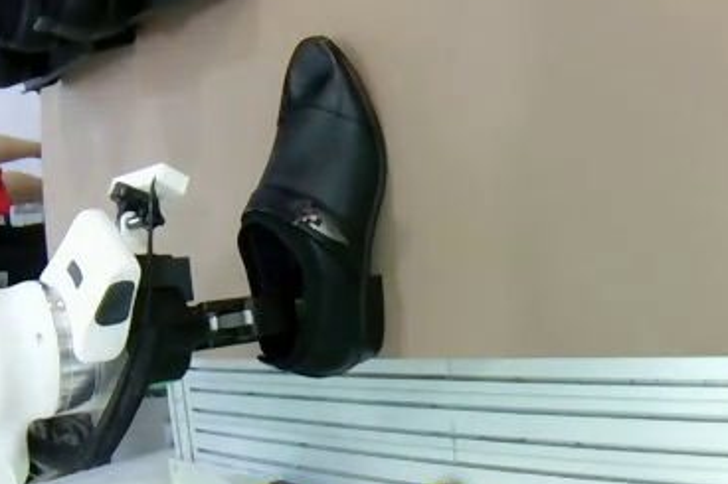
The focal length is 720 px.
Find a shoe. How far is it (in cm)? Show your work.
Position in the image: (307, 222)
Endpoints: (248, 206), (379, 208)
Size in the image = sqrt((379 - 248)^2 + (208 - 206)^2) = 131 px
Actual size: about 10.0 cm
Depth = focal length * actual size / size in the image = 720 * 10.0 / 131 = 55.0 cm
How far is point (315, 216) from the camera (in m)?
0.52
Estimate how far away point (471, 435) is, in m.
0.72
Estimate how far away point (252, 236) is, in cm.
53.2
